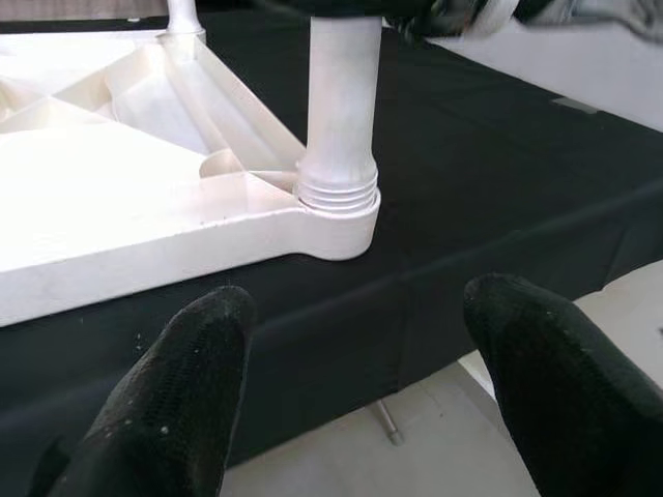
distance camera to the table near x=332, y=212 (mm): 240
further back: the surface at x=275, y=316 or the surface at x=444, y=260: surface at x=444, y=260
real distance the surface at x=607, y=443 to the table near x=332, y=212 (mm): 190
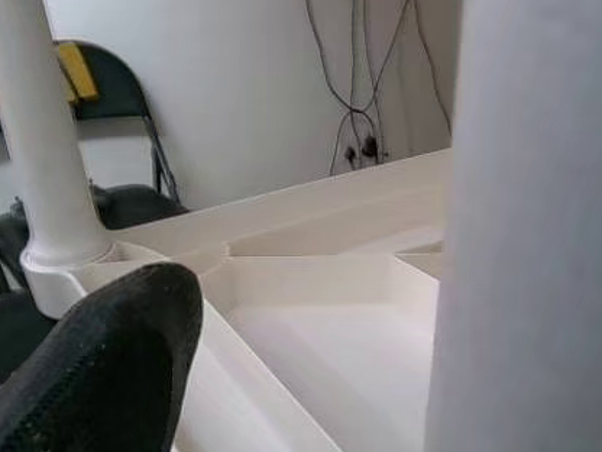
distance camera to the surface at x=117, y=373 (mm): 73
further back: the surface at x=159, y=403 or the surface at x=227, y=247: surface at x=227, y=247
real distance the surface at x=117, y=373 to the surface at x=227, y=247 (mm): 282
